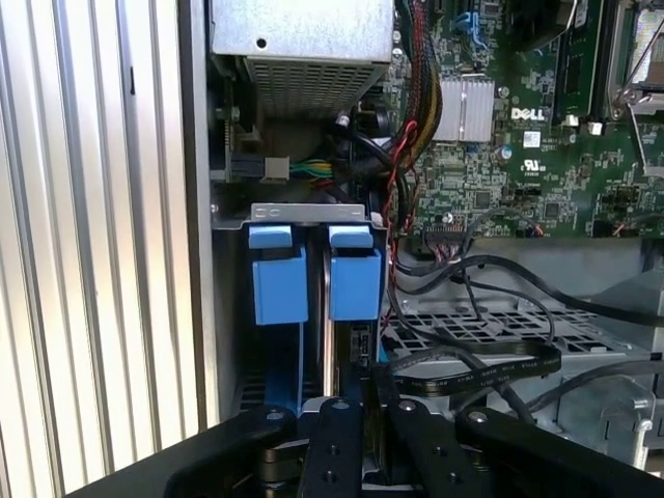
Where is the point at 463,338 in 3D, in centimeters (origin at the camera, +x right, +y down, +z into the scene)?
(8.5, 5.5, 26.5)

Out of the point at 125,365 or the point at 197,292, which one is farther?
the point at 125,365

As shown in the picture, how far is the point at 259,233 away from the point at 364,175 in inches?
4.26

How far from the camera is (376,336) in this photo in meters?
0.18

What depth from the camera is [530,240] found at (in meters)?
0.33

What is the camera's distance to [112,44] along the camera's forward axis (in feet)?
0.92

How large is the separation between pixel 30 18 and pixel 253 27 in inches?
9.14

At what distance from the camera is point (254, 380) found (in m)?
0.26

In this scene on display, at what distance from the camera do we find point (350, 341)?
17.5cm

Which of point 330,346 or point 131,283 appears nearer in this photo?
point 330,346

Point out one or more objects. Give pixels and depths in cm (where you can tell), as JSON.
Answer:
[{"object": "disk", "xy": [356, 282], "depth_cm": 16.5}, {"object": "perforated box", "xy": [301, 74], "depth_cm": 15.9}, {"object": "green circuit board", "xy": [519, 155], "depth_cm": 30.5}, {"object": "flat black cable", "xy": [477, 364]}]

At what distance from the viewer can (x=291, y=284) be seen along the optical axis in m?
0.16

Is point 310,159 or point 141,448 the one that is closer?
point 310,159

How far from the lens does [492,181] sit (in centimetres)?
30.6

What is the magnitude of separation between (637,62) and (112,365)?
45.7cm

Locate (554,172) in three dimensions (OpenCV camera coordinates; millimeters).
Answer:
(171, -62, 311)

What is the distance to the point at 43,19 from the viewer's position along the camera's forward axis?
0.27 meters

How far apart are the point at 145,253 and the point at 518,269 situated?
0.29m
